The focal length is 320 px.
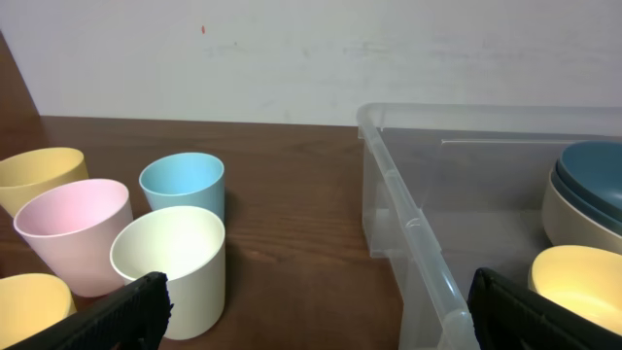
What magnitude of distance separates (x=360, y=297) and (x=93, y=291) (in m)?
0.23

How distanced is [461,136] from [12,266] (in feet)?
1.55

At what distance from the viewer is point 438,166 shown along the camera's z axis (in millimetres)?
359

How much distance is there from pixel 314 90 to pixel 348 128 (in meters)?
0.10

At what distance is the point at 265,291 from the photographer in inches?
11.41

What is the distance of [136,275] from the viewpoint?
232 millimetres

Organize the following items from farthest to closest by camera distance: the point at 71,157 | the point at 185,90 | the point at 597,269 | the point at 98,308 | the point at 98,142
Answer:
1. the point at 185,90
2. the point at 98,142
3. the point at 71,157
4. the point at 597,269
5. the point at 98,308

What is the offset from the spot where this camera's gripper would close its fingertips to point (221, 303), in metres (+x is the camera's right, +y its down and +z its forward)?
(-0.075, 0.072, 0.163)

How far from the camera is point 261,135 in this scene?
0.57m

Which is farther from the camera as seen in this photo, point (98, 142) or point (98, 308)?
point (98, 142)

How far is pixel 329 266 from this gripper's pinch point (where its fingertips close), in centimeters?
23.0

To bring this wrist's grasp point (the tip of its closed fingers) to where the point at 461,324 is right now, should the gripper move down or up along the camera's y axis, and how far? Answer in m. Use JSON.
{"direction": "down", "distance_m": 0.024}

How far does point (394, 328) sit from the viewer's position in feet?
0.86

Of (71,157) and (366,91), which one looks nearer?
(71,157)

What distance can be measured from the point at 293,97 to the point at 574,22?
1.561 feet

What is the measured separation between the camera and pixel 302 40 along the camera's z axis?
0.53m

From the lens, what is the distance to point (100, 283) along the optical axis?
0.881ft

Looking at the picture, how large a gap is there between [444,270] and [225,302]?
20.4 cm

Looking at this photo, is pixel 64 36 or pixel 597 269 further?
pixel 64 36

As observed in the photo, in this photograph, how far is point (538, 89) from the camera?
1.832 ft

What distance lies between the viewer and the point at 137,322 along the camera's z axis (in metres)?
0.08

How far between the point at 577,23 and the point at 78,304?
757 mm

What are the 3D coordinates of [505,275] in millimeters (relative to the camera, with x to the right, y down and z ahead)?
(191, 99, 310)

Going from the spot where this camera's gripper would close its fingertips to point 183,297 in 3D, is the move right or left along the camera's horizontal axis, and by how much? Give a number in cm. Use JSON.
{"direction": "left", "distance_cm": 8.7}

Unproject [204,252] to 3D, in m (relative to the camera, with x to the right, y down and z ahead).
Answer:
(-0.091, 0.064, 0.263)

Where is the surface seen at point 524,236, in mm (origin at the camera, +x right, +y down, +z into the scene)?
(242, 70, 359)

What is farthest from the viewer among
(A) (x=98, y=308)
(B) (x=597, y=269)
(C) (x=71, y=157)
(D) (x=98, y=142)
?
(D) (x=98, y=142)
